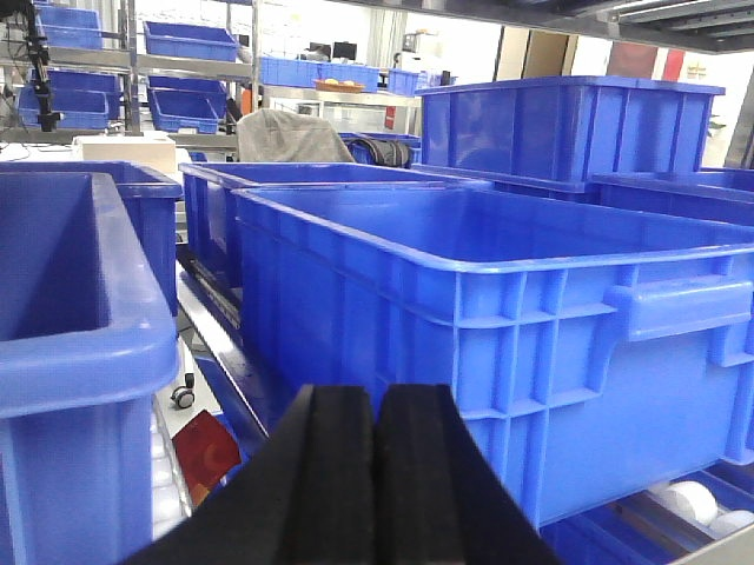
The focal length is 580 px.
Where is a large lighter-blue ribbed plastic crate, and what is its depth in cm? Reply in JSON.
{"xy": [556, 128], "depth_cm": 85.4}
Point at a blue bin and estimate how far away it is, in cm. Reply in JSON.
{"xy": [96, 467], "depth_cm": 19.3}
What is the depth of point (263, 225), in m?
0.528
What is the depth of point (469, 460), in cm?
9.0
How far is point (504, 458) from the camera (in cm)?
33.3
